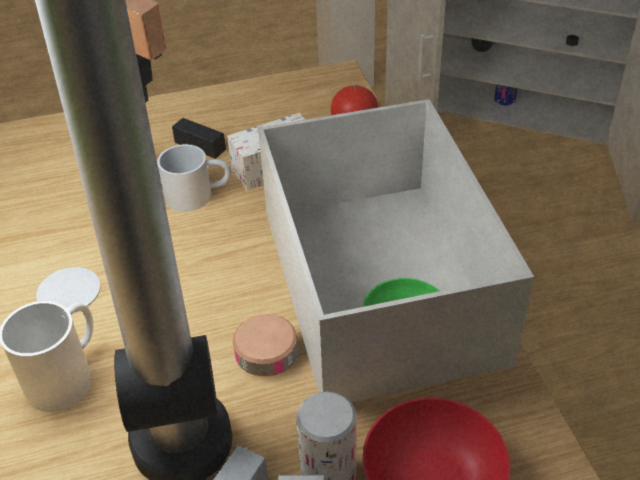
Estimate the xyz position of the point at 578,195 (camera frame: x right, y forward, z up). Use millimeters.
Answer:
(709, 2351, 122)

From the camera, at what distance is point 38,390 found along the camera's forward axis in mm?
1065

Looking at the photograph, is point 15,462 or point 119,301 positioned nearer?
point 119,301

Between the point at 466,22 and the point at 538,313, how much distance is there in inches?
36.46

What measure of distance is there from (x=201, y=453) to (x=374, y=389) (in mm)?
231

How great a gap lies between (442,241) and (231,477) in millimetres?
510

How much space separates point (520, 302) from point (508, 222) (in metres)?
1.28

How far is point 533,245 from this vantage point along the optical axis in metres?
2.21

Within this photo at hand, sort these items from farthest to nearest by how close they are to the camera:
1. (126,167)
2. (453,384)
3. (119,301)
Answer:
(453,384), (119,301), (126,167)

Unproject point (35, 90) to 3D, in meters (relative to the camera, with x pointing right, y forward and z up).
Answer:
(-0.933, 2.809, 0.490)

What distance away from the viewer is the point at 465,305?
39.94 inches

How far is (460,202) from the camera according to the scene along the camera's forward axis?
1204 mm

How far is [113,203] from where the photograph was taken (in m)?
0.79

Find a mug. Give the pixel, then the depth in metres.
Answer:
(55, 366), 1.044 metres

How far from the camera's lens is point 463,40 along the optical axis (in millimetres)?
2678

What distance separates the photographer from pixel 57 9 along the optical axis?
0.68 meters

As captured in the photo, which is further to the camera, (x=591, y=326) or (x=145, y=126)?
(x=591, y=326)

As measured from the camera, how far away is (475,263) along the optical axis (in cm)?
118.9
